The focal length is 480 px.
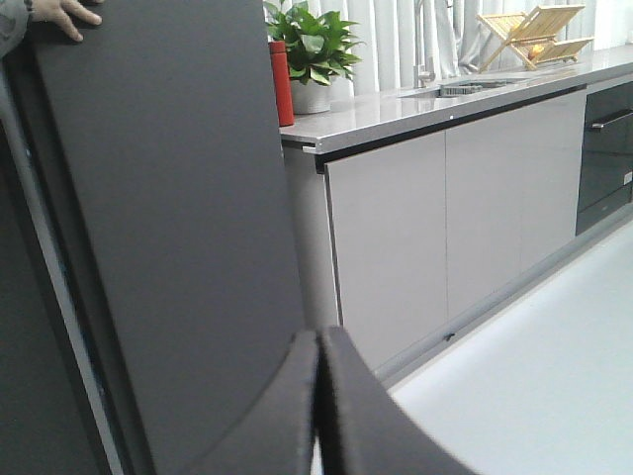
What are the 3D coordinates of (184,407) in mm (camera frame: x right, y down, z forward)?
(-273, 360, 977)

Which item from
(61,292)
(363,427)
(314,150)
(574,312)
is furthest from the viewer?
(574,312)

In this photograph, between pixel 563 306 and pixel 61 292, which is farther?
pixel 563 306

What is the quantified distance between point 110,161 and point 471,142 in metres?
1.086

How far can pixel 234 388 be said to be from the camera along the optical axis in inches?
41.17

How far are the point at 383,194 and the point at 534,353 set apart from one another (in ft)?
2.220

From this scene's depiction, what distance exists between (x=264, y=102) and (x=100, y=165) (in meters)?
0.340

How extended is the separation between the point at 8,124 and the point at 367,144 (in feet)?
2.584

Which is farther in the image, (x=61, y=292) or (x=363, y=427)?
(x=61, y=292)

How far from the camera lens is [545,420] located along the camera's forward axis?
1.222 m

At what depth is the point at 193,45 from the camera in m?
0.853

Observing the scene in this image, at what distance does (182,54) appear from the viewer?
0.842m

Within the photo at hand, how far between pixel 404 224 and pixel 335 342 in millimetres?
1303

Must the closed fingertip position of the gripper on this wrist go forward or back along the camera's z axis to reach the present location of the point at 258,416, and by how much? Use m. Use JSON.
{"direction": "back", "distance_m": 0.038}

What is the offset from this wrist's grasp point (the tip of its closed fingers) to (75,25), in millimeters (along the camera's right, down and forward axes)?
(-365, -332, 610)

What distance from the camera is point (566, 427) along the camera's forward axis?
1188mm

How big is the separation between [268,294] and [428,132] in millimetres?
677

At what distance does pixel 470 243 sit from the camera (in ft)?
5.239

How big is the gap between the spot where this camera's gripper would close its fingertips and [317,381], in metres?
0.024

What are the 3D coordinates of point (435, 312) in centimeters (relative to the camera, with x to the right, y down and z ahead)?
(36.8, 27.1, 155.1)

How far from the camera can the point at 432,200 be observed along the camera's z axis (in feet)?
4.752

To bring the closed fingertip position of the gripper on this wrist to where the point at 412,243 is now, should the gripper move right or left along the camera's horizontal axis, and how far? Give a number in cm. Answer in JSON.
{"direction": "right", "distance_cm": 27.2}

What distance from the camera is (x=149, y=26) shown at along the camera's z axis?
0.800 metres

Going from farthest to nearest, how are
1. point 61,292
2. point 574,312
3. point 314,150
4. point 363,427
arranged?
1. point 574,312
2. point 314,150
3. point 61,292
4. point 363,427

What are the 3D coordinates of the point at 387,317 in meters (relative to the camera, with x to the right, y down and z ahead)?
(0.194, 0.261, 1.406)

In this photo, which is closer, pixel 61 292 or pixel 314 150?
pixel 61 292

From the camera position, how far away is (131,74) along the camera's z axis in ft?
2.601
